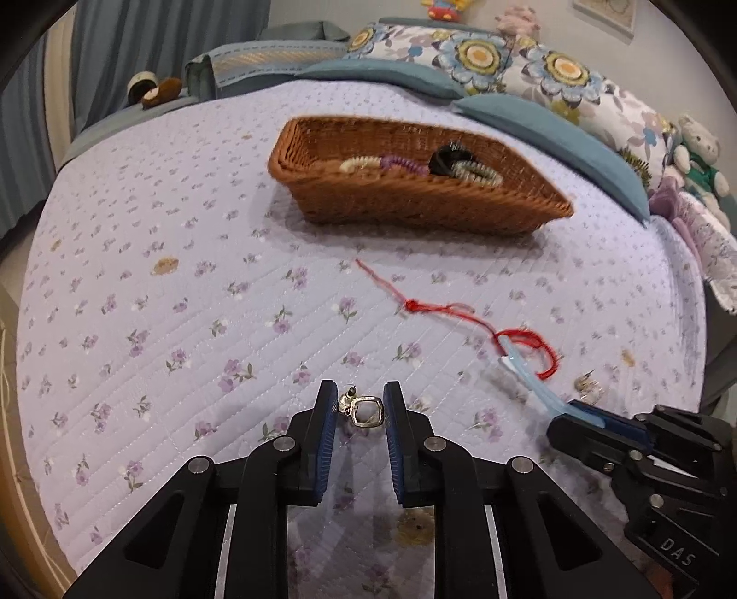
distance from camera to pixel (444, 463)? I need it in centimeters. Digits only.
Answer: 7.0
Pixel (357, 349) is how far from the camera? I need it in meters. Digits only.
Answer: 0.155
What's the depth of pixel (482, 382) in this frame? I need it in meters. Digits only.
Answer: 0.148
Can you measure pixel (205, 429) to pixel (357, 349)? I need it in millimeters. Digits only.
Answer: 90
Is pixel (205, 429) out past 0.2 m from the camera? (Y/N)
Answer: N
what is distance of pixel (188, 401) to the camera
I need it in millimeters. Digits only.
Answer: 119
